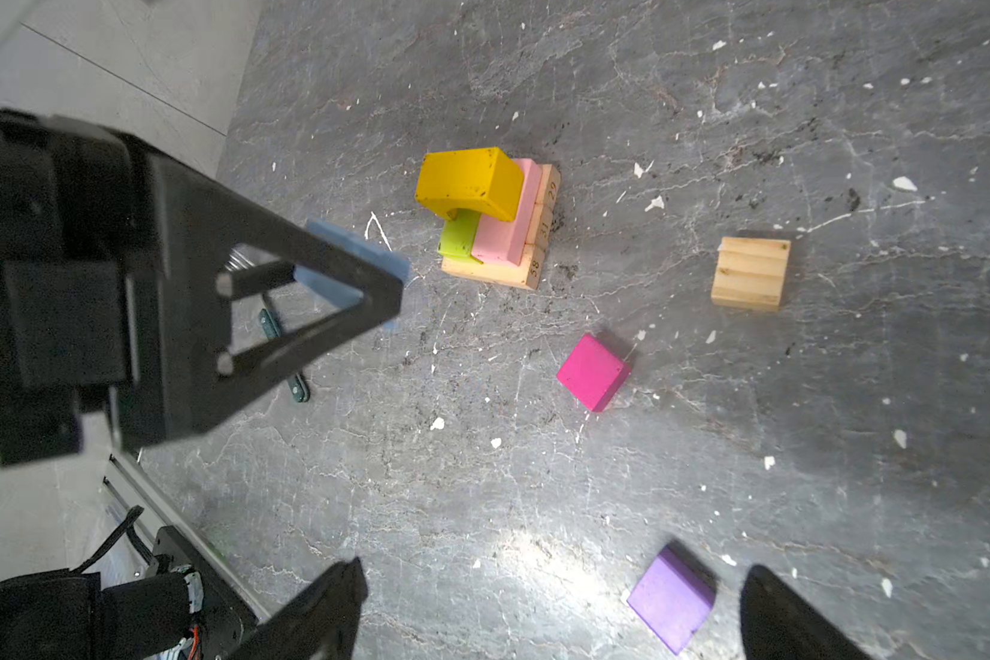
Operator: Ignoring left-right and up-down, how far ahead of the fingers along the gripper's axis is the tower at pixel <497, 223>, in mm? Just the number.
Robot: 194
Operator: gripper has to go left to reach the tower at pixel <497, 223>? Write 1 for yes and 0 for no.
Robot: 1
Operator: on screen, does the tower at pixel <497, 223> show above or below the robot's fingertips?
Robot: above
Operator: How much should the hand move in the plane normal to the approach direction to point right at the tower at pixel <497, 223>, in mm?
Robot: 31 to the left, then 43 up
